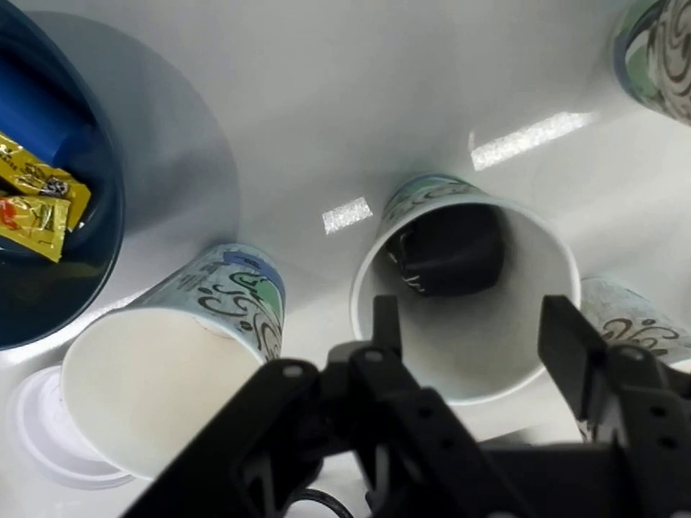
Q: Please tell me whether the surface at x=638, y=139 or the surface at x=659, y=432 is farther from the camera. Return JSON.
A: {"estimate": "surface at x=638, y=139"}
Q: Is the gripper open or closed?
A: The gripper is open, with a gap between its two black fingers.
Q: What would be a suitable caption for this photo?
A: A robot gripper reaches over paper cups on a shiny pale surface.
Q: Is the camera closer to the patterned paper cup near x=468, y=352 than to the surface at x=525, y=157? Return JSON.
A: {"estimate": true}
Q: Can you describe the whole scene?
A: Several paper cups with swirling designs are on a glossy pale surface, and one near the middle has a dark object inside. A dark blue bowl at the left holds small yellow packets and a blue item, with a white round lid-like object below it. Black gripper fingers reach in from the bottom.
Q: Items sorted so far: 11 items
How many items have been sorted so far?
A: 11 items
